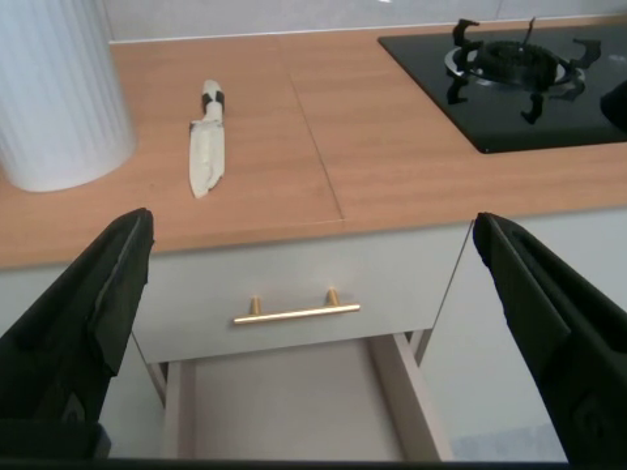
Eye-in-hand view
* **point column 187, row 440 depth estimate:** 491 mm
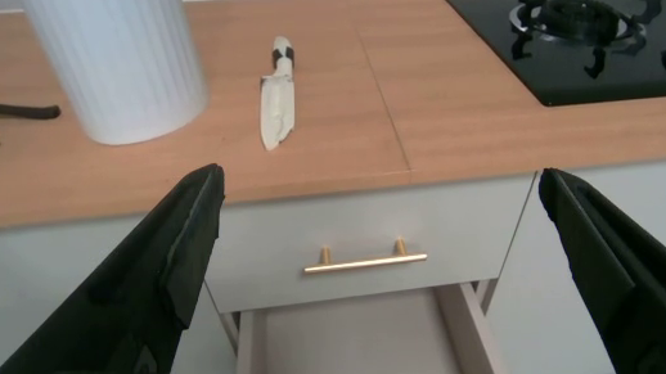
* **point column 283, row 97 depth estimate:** 443 mm
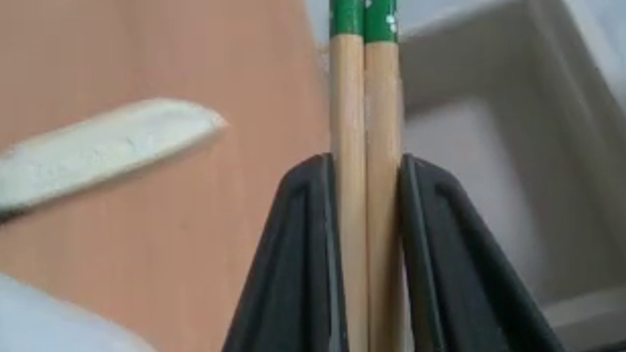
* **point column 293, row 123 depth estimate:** 296 mm
